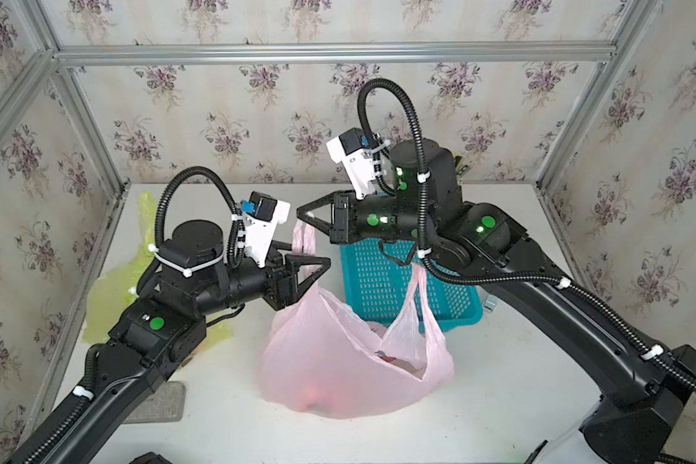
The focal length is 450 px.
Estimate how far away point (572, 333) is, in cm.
45.1
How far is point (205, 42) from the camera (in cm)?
96.7
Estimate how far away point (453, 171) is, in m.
0.501
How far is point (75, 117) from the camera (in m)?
1.038
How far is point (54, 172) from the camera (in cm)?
98.0
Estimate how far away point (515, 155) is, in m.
1.211
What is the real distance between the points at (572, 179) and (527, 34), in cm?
41.9
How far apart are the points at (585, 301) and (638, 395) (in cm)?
9.4
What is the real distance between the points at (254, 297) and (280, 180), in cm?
69.7
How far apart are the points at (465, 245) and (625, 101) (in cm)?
76.5
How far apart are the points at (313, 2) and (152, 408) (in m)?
0.841
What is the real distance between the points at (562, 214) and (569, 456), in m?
0.801
